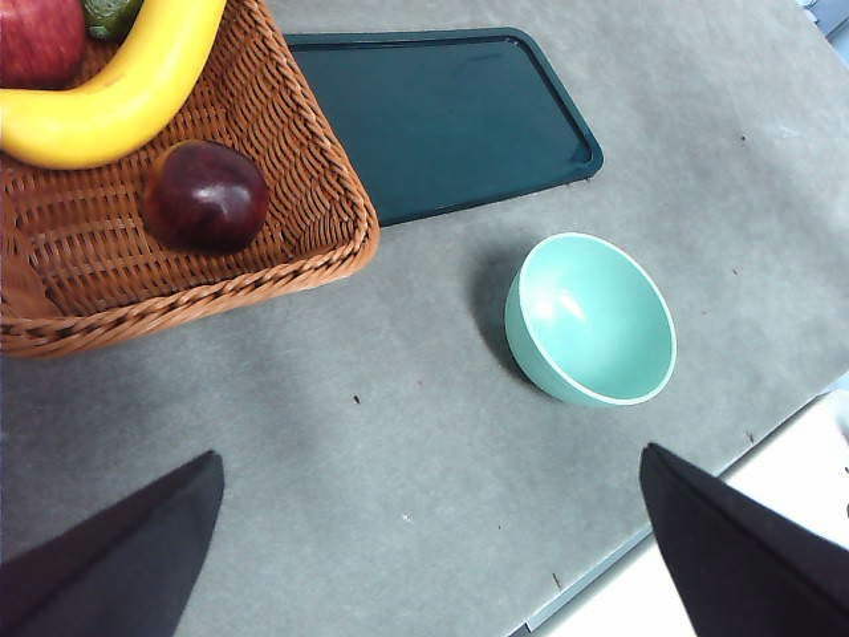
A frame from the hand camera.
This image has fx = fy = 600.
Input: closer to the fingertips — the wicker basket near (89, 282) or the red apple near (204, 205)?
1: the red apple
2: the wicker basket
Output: 1
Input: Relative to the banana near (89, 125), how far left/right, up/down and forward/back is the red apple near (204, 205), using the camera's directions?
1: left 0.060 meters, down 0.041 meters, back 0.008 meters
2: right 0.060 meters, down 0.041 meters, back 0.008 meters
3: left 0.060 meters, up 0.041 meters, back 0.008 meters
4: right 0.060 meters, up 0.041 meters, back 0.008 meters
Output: 2
